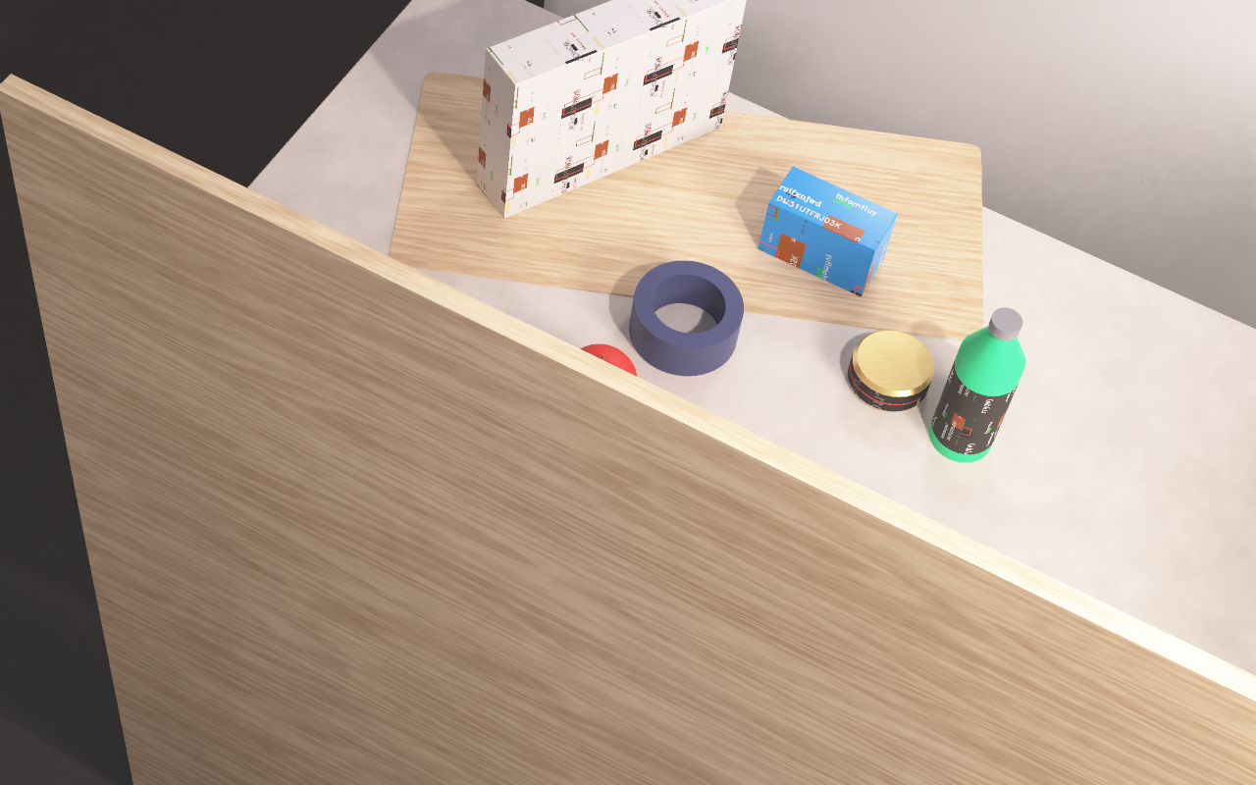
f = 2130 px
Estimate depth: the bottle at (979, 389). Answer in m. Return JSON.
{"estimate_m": 2.06}
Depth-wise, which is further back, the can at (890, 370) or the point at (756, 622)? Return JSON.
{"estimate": "can at (890, 370)"}
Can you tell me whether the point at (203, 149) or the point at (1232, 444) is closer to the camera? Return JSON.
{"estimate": "point at (1232, 444)"}
